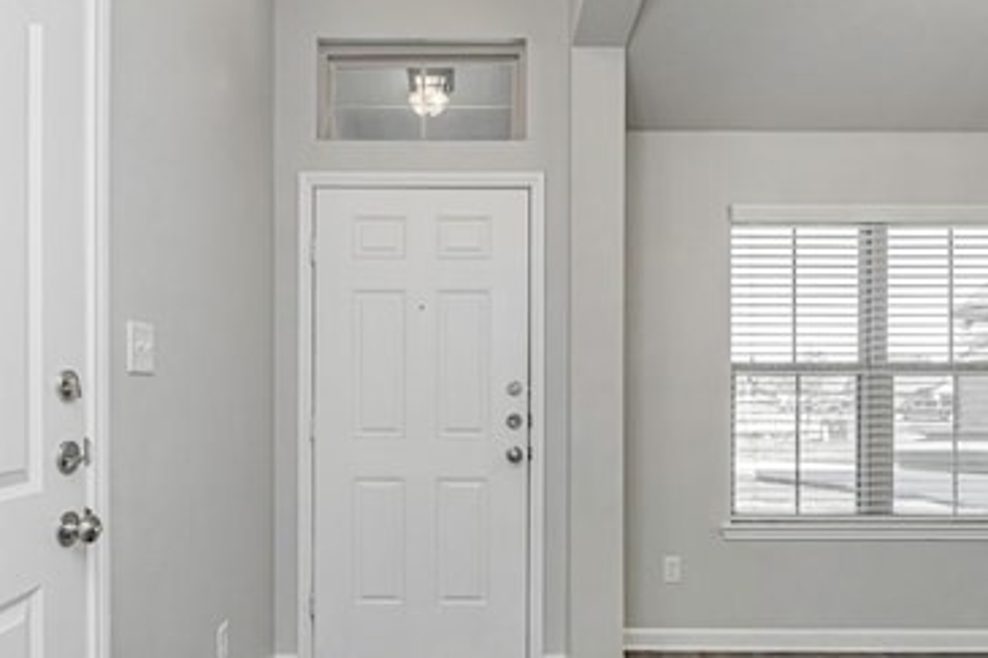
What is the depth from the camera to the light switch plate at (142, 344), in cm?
174.2
